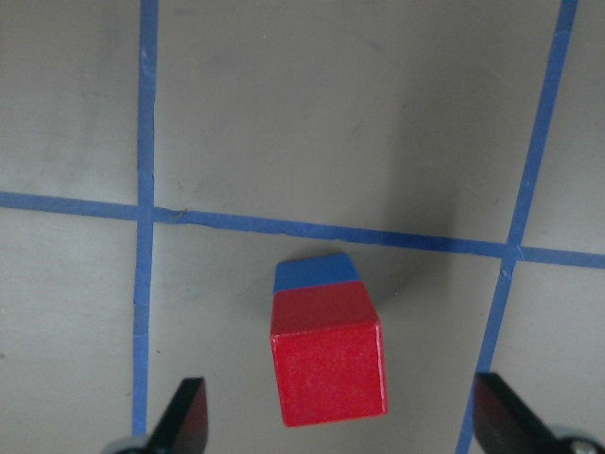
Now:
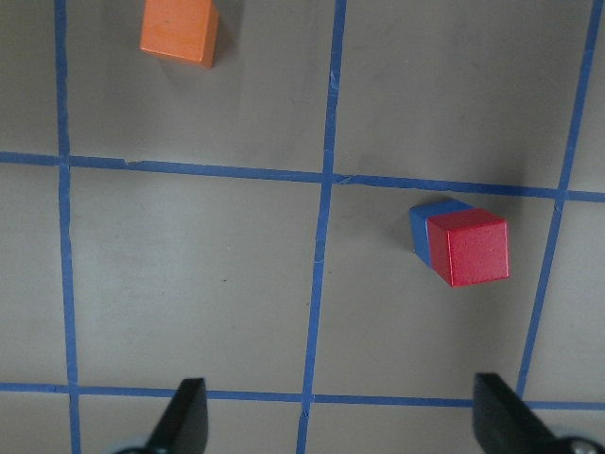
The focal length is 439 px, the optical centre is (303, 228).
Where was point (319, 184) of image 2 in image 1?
[133, 223]
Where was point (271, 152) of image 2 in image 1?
[55, 171]
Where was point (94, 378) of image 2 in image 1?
out of view
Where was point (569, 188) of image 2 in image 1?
[524, 244]
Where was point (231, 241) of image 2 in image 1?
[4, 301]
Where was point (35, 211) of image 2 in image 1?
out of view
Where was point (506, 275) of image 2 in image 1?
[381, 410]
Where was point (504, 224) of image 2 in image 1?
[376, 329]
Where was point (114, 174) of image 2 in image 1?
out of view
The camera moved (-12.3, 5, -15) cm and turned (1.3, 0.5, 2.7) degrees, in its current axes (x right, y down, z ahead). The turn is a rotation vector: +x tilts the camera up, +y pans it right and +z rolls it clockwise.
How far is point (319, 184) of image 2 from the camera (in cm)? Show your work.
In image 1: (133, 223)
Lens distortion: small
With the camera's turn undone = (133, 223) rotated by (-1.3, -0.5, -2.7) degrees = (129, 241)
Shift in x = 129 - 319 = -190 px
Pixels from centre = 129 - 303 = -174 px
Depth = (focal length * move right - pixels from centre * move ahead) / shift = (439 * (-12.3) - (-174) * (-15)) / (-190) = (-5399.7 - 2610) / (-190) = -8009.7 / (-190) = 42.2 cm
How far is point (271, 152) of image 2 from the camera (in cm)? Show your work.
In image 1: (55, 171)
Lens distortion: small
With the camera's turn undone = (55, 171) rotated by (-1.3, -0.5, -2.7) degrees = (48, 193)
Shift in x = 48 - 271 = -223 px
Pixels from centre = 48 - 303 = -255 px
Depth = (focal length * move right - pixels from centre * move ahead) / shift = (439 * (-12.3) - (-255) * (-15)) / (-223) = (-5399.7 - 3825) / (-223) = -9224.7 / (-223) = 41.4 cm
